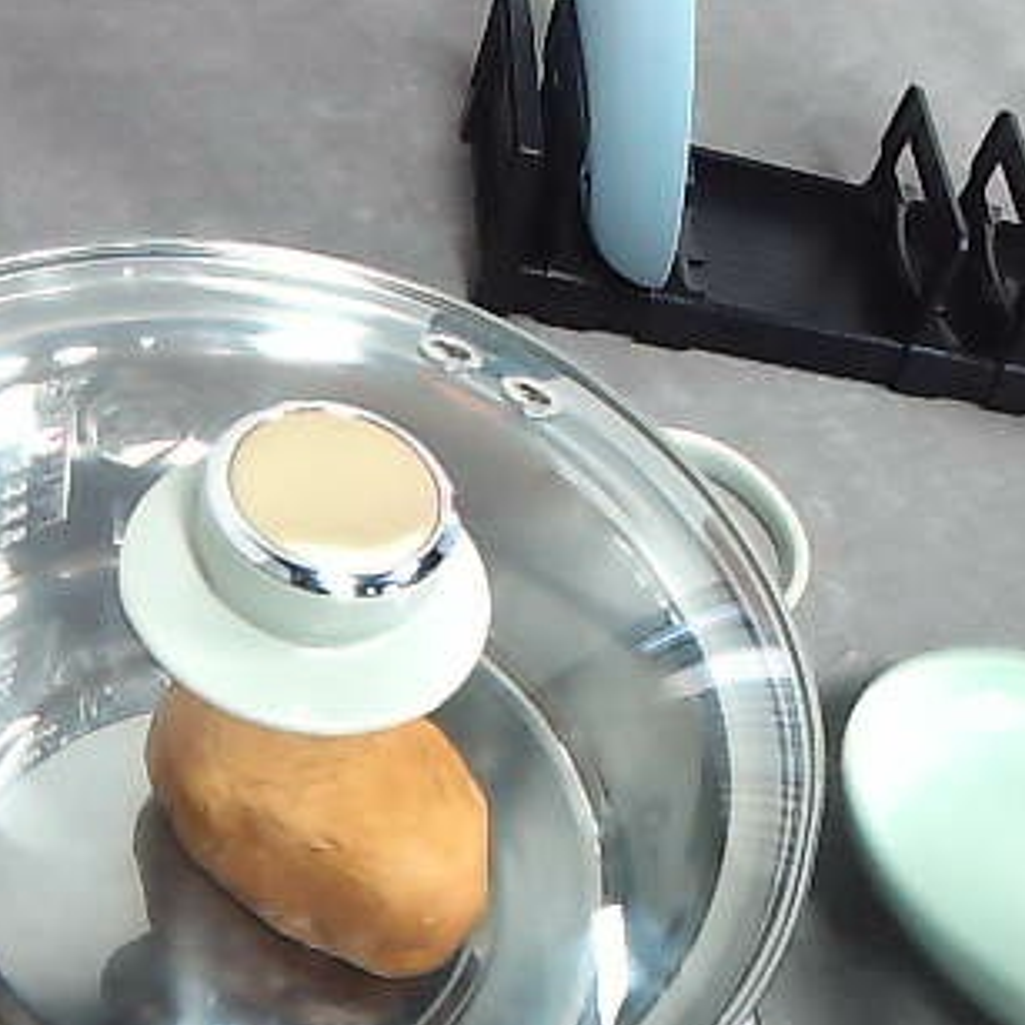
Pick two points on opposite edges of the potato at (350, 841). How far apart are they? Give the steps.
Actual size ≈ 7.6 cm
Edge pixels: (167, 815), (484, 861)
Apparent size = √((484 - 167)² + (861 - 815)²) = 320 px
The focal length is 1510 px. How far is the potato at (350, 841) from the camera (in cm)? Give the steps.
Distance = focal length · actual size / apparent size = 1510 · 7.6 / 320 = 35.9 cm
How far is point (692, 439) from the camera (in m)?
0.431
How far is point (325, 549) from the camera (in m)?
0.277
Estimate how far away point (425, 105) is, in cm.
68.7
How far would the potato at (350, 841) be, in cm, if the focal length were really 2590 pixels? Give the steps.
Distance = focal length · actual size / apparent size = 2590 · 7.6 / 320 = 61.5 cm
